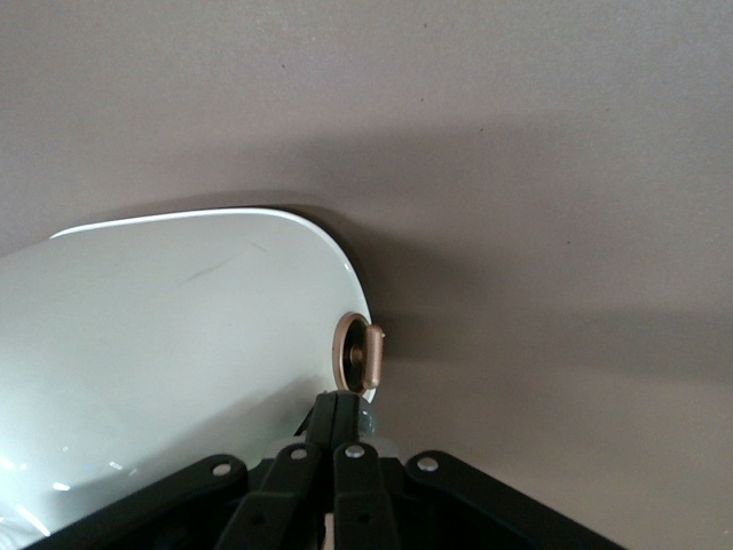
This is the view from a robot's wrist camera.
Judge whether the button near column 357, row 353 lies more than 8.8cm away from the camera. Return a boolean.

true

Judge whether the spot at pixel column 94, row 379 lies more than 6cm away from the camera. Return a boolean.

true

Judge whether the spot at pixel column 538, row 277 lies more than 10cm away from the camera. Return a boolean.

true

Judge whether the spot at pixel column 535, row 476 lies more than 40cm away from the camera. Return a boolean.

false

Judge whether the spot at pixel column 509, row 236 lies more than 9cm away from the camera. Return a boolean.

true

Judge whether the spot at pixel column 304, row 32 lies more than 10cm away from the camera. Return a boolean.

true

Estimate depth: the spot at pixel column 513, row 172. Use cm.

19.0cm

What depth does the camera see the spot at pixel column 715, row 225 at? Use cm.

17.4cm

